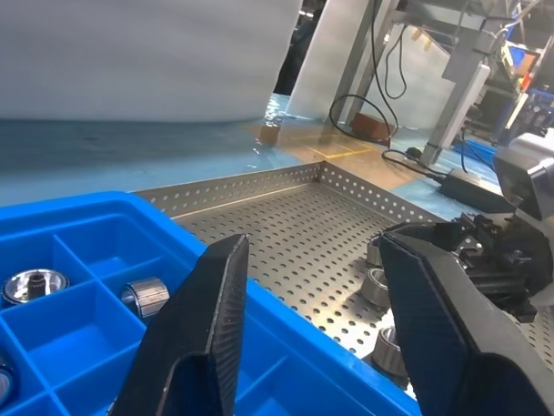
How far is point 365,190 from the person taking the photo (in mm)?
621

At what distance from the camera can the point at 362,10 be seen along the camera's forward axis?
1033 millimetres

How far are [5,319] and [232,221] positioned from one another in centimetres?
26.6

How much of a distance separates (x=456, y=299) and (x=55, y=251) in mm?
260

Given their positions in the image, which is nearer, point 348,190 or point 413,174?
point 348,190

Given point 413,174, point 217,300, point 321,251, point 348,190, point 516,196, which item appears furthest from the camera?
point 413,174

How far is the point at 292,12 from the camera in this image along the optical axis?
810mm

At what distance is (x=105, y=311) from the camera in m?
0.216

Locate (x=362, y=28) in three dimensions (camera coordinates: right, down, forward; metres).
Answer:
(0.257, -0.542, 1.069)

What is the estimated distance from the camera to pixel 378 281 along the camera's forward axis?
1.211 ft

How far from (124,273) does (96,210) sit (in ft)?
0.205

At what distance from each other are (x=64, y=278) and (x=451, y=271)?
0.238m

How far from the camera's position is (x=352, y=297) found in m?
0.350

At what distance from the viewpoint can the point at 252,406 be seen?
19.4 centimetres

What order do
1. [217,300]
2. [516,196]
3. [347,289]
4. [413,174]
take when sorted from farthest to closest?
[413,174] > [347,289] > [516,196] > [217,300]

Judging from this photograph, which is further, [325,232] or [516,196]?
[325,232]

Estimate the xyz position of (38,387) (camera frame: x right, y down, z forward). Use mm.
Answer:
(-105, 79, 151)

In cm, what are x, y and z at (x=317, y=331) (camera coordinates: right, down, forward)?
(2.4, 7.4, 21.0)

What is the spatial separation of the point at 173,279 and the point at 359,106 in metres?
1.118

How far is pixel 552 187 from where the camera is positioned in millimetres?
223

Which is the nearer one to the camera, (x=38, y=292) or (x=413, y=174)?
(x=38, y=292)

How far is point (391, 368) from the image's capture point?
271 millimetres

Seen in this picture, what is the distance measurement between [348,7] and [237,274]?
110.4 cm
